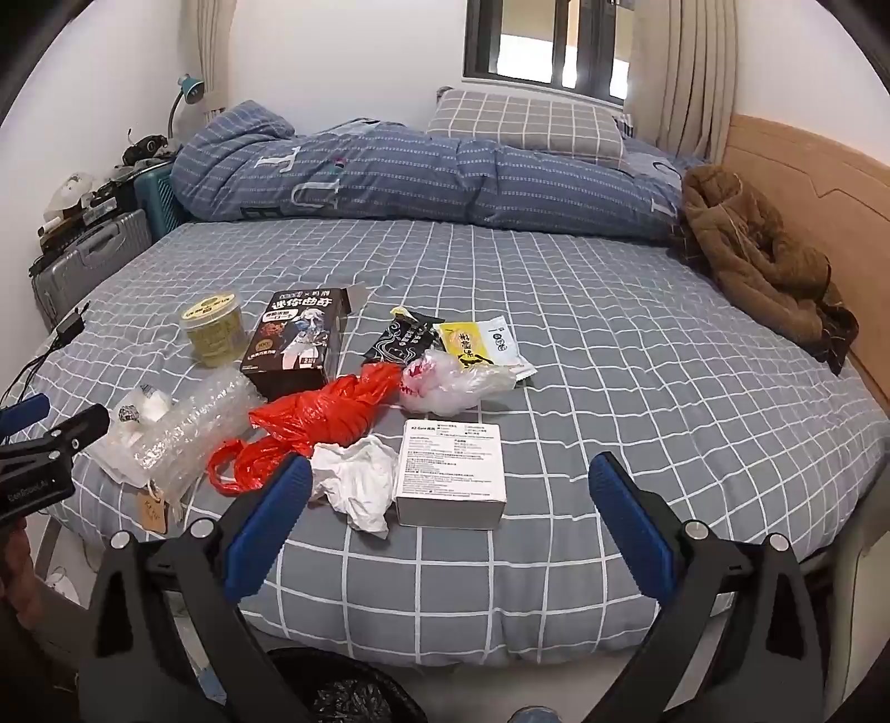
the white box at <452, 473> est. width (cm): 7.2
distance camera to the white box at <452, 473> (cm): 21.8
